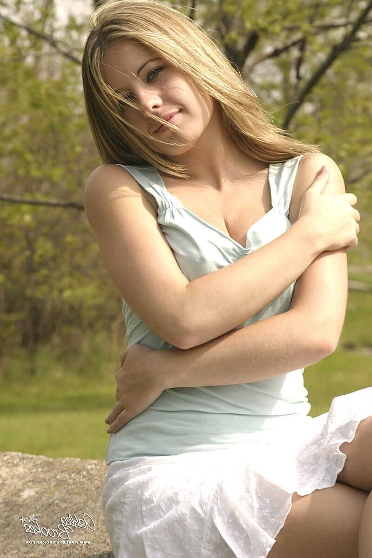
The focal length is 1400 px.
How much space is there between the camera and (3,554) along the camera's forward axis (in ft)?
15.8

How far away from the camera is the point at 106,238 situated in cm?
379

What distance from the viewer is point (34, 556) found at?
4828 millimetres

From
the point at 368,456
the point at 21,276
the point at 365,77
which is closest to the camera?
the point at 368,456

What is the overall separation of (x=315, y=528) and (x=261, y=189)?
54.6 inches

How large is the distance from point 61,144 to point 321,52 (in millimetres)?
4689

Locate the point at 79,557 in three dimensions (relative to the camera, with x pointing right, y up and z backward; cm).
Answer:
(-37, -97, -486)

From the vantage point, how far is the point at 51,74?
17781mm

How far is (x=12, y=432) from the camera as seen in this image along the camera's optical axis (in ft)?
42.2

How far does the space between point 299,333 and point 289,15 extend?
9.73 m

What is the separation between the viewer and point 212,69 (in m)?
4.04

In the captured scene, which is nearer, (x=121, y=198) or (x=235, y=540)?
(x=235, y=540)

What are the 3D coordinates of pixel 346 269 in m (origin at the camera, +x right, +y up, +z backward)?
(0.45, 0.03, -3.94)

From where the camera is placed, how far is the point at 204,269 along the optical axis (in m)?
3.66

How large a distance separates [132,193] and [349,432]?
1078 mm

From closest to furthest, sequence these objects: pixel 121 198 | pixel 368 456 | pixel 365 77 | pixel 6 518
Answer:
1. pixel 368 456
2. pixel 121 198
3. pixel 6 518
4. pixel 365 77

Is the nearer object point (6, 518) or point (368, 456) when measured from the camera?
point (368, 456)

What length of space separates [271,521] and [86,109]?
1.68 meters

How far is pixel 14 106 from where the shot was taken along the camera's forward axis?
1561 centimetres

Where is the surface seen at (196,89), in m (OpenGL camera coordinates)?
(0.03, 0.54, -4.00)

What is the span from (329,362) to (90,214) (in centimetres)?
1979

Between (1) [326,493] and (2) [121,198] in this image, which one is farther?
(2) [121,198]

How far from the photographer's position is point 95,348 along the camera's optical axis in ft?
62.3
